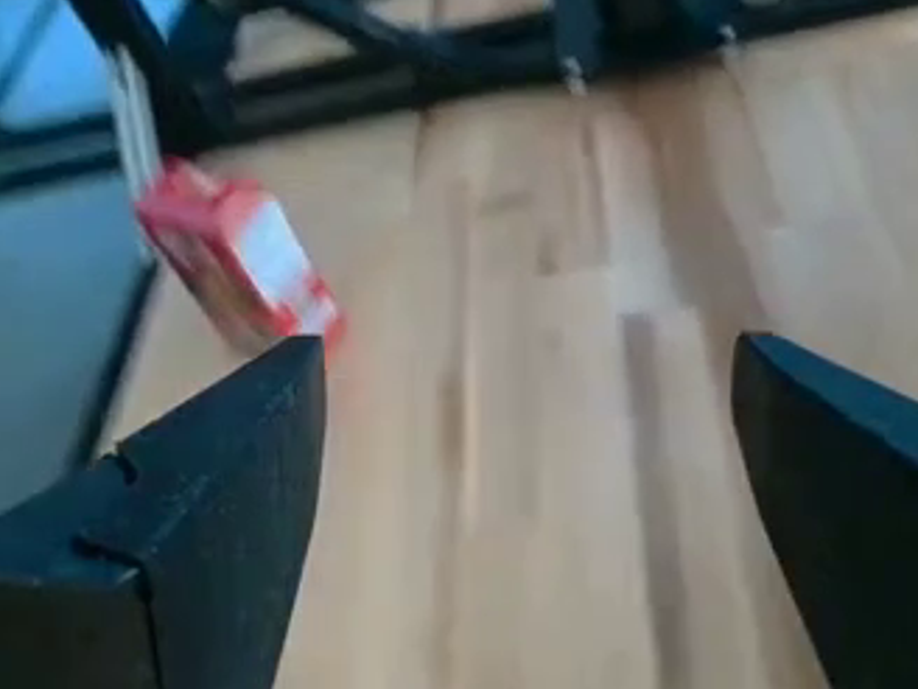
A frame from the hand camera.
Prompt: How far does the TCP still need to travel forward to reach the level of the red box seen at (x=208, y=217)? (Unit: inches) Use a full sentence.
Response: The gripper's remaining advance to be level with the red box seen at (x=208, y=217) is 13.6 in.

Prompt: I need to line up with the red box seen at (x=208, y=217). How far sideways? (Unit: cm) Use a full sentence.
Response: Taken left-right from the claw, the red box seen at (x=208, y=217) is located 13.8 cm to the left.

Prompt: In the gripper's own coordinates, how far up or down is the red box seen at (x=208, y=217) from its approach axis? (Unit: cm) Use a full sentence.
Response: For the arm to point straight at the red box seen at (x=208, y=217), its up/down shift in the tool frame is 11.2 cm down.

